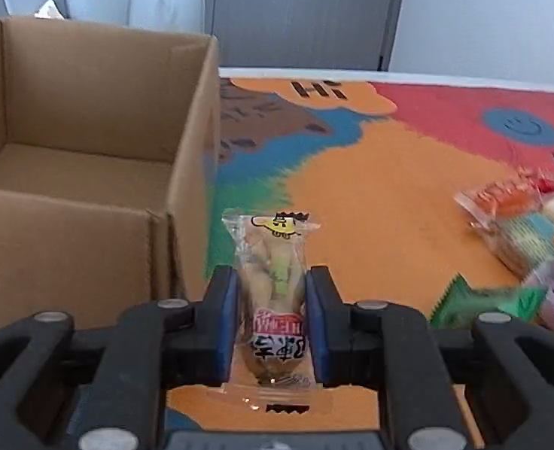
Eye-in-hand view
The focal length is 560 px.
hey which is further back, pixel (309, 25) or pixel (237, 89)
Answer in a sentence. Pixel (309, 25), it's more distant.
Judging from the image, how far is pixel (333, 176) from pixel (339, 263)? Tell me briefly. roughly 10.2 cm
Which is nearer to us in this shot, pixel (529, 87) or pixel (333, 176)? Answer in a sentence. Pixel (333, 176) is in front.
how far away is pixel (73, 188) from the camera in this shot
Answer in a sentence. It's about 34.5 cm away.
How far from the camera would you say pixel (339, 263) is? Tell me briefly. Looks like 33.4 cm.
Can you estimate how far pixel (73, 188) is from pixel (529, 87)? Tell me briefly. Roughly 57.8 cm in a straight line.
